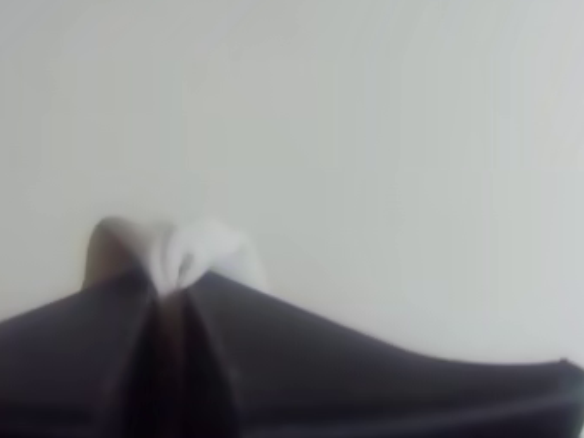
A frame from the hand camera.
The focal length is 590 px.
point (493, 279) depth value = 0.49 metres
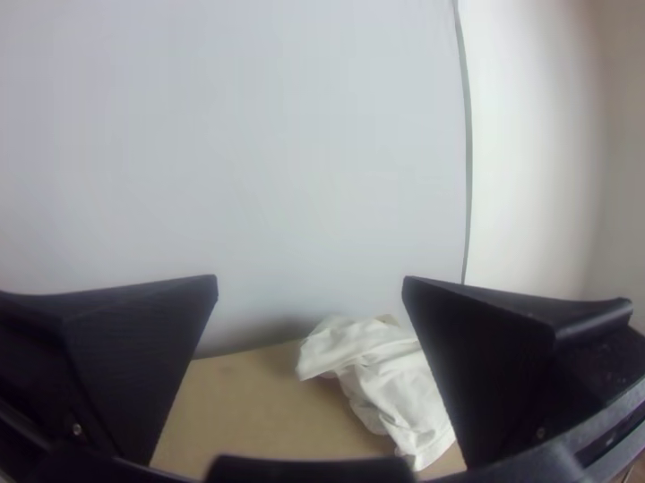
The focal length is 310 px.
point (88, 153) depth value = 0.42 metres
